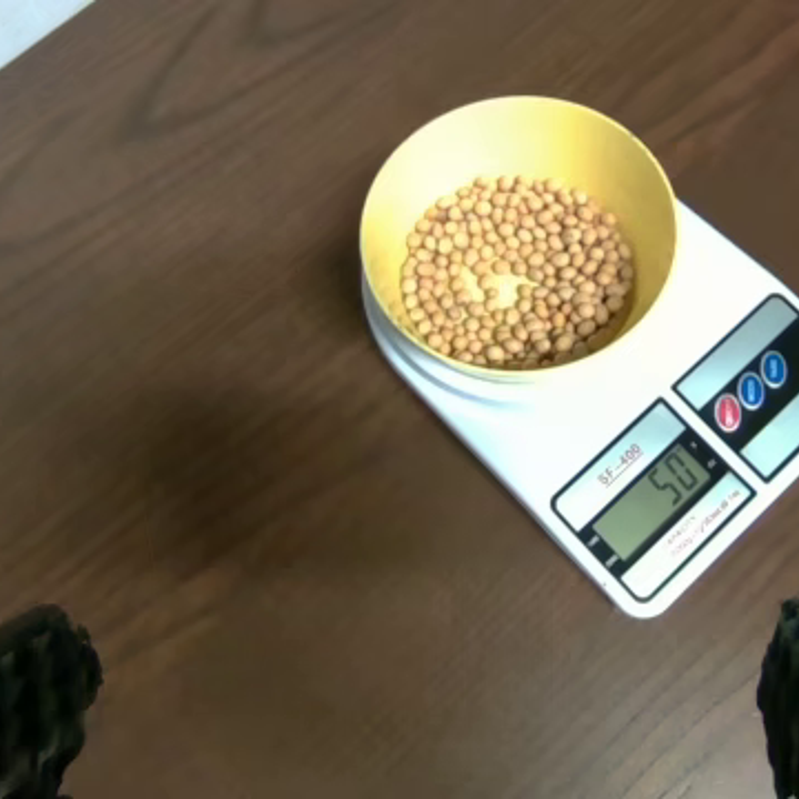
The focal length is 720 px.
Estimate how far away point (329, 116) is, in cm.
40.3
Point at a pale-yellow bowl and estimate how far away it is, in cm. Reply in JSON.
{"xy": [540, 136], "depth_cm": 30.8}
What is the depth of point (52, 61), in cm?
43.7
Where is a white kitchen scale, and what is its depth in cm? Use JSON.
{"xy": [646, 456], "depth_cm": 30.1}
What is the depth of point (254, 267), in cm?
37.2
